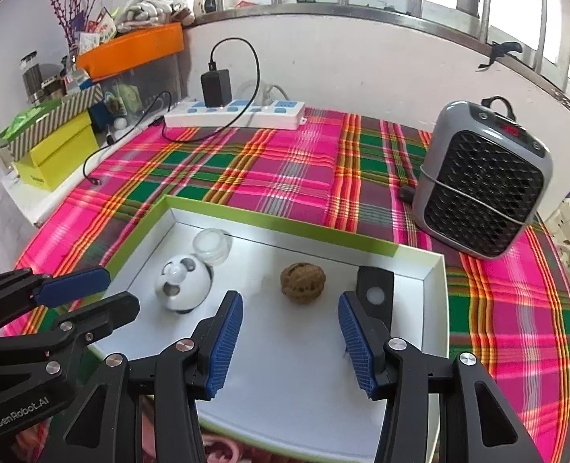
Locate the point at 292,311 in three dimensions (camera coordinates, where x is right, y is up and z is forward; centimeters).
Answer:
(0.5, -5.6, 16.8)

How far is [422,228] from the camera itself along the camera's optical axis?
0.693ft

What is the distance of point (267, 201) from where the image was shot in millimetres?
243

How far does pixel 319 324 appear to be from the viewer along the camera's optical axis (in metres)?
0.16

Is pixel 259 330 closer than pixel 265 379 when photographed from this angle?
No

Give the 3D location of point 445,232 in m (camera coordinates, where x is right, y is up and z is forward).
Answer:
(0.144, -0.001, 0.189)

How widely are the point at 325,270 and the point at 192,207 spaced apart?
0.12 meters

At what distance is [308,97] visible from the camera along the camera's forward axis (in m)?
0.47

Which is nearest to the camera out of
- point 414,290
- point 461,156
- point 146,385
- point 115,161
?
point 146,385

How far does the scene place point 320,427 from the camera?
0.372 feet

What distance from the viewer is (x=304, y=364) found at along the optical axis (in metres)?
0.14

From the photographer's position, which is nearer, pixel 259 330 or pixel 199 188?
pixel 259 330

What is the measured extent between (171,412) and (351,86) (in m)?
0.53

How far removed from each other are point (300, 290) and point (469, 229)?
0.16m

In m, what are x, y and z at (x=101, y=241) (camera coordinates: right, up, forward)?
(-0.200, -0.010, 0.217)

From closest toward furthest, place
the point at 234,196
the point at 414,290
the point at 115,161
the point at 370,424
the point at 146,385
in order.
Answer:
the point at 146,385 < the point at 370,424 < the point at 414,290 < the point at 234,196 < the point at 115,161

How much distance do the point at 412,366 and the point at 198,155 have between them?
33.9cm

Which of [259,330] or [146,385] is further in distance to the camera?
[259,330]

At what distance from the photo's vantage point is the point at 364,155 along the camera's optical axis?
313 mm

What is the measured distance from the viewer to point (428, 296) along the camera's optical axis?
0.16 m

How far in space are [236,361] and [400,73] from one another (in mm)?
506

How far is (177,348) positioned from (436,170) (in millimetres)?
206

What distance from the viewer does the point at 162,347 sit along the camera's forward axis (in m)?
0.15
